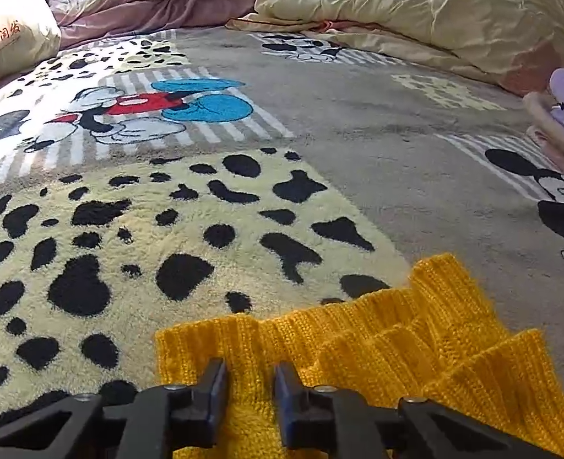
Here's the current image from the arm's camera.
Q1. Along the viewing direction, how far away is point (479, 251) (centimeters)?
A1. Close to 25.4 cm.

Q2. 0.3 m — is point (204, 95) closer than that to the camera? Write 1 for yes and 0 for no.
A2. 0

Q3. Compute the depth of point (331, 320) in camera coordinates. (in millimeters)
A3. The camera is 182 mm from point (331, 320).

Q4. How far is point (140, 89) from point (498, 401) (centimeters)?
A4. I get 49.0 cm.

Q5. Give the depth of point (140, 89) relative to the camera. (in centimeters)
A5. 47.2 cm from the camera.

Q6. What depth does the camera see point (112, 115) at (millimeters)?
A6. Approximately 404 mm.

